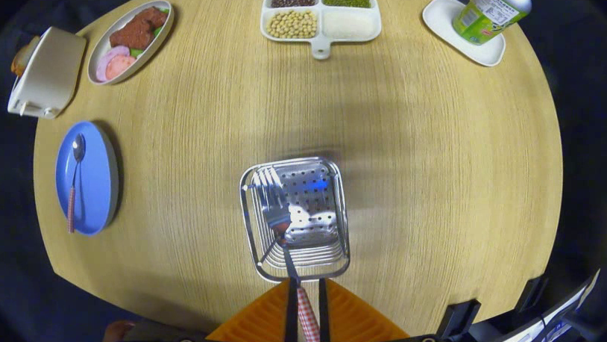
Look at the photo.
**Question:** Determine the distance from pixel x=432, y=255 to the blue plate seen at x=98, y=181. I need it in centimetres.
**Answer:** about 50.7 cm

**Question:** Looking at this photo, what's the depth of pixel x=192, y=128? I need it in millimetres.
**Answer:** about 281 mm

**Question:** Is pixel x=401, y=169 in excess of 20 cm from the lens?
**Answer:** yes

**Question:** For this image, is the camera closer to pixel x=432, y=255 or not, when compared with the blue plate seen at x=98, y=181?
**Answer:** yes

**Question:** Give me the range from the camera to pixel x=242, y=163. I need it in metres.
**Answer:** about 0.274 m

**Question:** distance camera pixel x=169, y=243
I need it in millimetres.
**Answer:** about 287 mm

